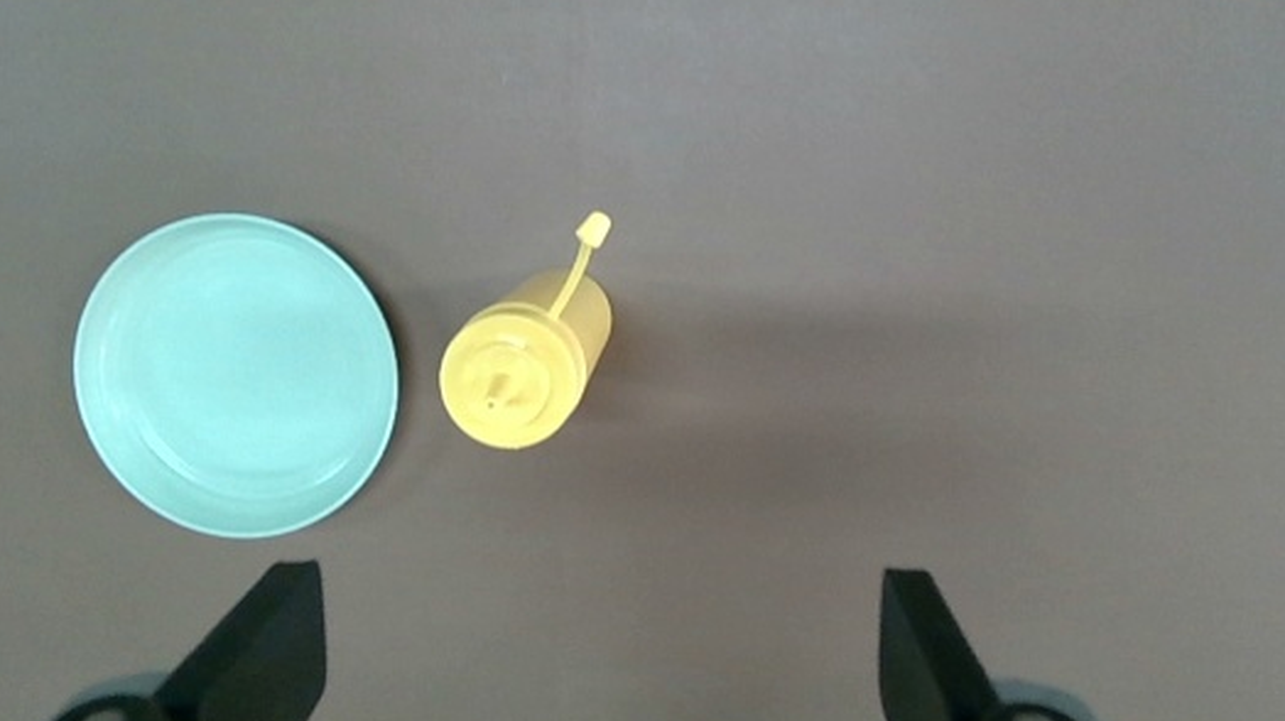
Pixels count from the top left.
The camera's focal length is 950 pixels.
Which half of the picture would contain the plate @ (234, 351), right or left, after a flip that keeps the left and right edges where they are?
left
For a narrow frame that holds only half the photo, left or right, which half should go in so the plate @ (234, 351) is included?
left
